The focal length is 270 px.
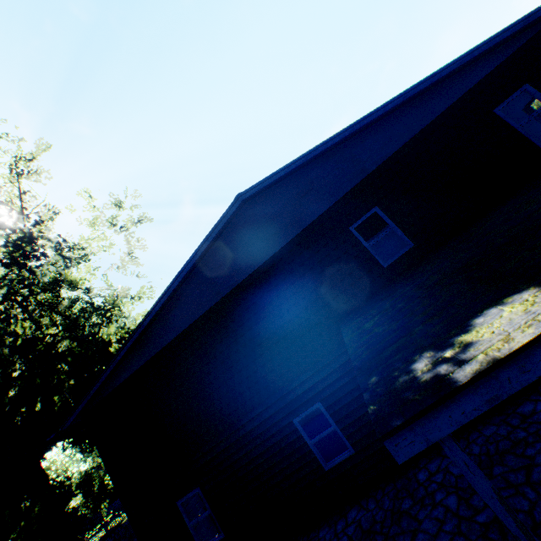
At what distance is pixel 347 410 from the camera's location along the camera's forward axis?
7.82m

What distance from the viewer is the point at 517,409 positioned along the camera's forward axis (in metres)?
6.44

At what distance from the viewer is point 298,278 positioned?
28.3 ft

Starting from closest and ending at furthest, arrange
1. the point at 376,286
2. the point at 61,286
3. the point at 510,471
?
the point at 510,471 < the point at 376,286 < the point at 61,286

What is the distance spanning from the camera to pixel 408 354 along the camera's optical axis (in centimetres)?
398

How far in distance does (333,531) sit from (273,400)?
11.2ft

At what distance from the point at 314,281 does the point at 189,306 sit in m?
4.53

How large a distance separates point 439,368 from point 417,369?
0.34m

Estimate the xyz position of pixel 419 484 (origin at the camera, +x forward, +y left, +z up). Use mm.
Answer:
(6422, -3542, -5087)

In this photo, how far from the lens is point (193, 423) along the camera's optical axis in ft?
30.0

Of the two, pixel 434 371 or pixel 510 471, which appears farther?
pixel 510 471

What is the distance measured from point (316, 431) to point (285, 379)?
8.44 metres

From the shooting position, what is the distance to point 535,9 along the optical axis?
7004 mm

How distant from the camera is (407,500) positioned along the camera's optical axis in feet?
20.5

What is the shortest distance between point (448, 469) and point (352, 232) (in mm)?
6330

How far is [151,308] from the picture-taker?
30.8 feet

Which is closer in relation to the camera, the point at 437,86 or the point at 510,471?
the point at 510,471

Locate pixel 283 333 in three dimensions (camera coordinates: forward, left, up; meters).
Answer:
(8.59, -0.42, -2.00)

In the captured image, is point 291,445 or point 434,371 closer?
point 434,371

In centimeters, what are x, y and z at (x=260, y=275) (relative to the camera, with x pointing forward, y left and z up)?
(902, 32, -15)

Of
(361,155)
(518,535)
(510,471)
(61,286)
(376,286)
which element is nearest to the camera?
(518,535)

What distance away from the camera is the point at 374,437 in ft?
24.7

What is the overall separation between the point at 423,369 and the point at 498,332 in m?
0.93
